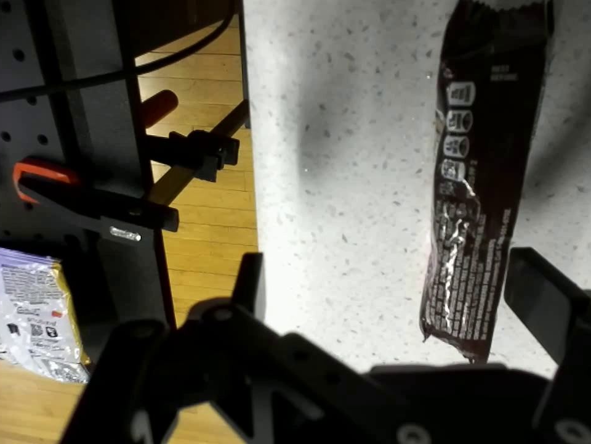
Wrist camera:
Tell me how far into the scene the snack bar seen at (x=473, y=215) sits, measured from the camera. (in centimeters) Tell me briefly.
Looks like 15.5 cm.
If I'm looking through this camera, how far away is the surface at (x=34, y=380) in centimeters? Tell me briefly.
It's roughly 184.2 cm from the lens.
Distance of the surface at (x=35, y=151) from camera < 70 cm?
Yes
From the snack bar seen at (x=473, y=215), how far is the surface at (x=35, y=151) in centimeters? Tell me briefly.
They're about 26.7 cm apart.
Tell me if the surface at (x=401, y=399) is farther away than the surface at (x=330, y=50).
No
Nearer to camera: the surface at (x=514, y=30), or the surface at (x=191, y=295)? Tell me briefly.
The surface at (x=514, y=30), I think.
